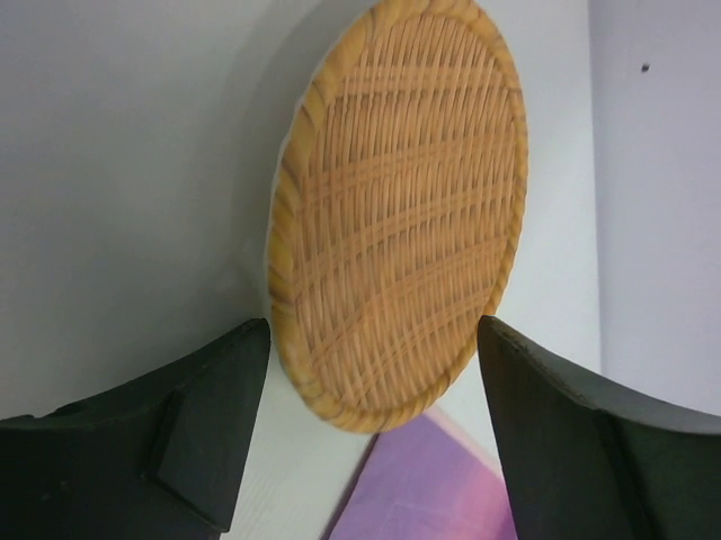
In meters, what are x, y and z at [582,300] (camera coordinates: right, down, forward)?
(0.251, 0.035, 0.508)

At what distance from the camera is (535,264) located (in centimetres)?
35.3

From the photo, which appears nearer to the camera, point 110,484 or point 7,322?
point 110,484

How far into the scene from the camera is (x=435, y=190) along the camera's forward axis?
0.20m

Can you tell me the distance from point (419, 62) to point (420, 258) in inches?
3.30

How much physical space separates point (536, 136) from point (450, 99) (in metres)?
0.14

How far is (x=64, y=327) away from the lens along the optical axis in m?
0.10

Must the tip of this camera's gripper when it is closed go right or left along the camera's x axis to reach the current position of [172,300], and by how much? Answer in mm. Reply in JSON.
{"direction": "left", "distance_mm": 56}

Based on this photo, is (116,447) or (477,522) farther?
(477,522)

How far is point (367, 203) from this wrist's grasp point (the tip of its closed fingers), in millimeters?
48

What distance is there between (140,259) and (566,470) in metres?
0.11

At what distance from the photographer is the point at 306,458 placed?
7.28 inches

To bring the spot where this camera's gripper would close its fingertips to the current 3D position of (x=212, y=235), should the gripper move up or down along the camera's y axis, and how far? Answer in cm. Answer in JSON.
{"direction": "up", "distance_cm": 2.9}

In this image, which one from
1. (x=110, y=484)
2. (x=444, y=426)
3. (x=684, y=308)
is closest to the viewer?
(x=110, y=484)

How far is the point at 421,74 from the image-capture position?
0.555ft

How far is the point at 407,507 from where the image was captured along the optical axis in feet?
0.88

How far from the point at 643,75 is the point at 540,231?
0.14 meters

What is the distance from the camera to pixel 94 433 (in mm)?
59

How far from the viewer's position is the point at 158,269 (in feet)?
0.39

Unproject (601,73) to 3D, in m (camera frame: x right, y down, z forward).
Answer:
(0.191, -0.161, 0.355)

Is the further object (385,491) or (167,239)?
(385,491)

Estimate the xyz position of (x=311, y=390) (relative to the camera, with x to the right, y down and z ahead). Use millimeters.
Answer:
(-18, 39, 142)

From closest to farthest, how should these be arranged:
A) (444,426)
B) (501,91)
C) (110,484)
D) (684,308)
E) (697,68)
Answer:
(110,484), (501,91), (444,426), (697,68), (684,308)

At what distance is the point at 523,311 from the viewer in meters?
0.35

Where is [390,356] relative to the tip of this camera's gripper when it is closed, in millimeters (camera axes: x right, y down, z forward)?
(10, 18, 44)

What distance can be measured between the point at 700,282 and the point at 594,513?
1.681ft

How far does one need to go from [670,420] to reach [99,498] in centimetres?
8.3
